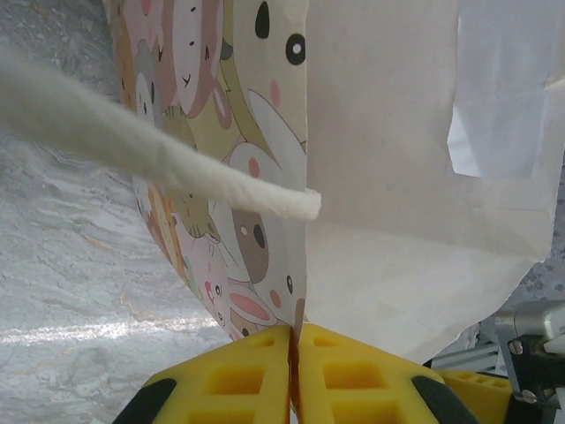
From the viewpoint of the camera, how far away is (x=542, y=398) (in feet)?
0.487

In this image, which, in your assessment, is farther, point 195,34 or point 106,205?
point 106,205

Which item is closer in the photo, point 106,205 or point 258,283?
point 258,283

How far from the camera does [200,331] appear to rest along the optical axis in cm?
35.0

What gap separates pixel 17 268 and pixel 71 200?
0.214 feet

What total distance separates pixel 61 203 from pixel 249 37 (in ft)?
0.865

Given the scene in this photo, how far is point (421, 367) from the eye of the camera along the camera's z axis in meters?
0.066

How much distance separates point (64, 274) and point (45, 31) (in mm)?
190

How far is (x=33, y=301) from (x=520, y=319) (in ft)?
1.091

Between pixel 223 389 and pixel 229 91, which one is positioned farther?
pixel 229 91

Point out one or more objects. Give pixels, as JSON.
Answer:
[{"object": "paper bag", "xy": [397, 177]}]

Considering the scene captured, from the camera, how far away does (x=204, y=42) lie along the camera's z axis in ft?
0.341

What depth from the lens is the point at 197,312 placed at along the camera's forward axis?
0.346 m

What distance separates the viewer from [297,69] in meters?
0.070

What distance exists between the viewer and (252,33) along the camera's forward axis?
0.263ft

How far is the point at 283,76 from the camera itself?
7.3 cm

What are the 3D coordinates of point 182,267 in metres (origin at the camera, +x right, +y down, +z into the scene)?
(-0.054, 0.028, 0.177)

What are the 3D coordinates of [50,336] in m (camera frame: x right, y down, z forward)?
(-0.196, 0.103, 0.284)
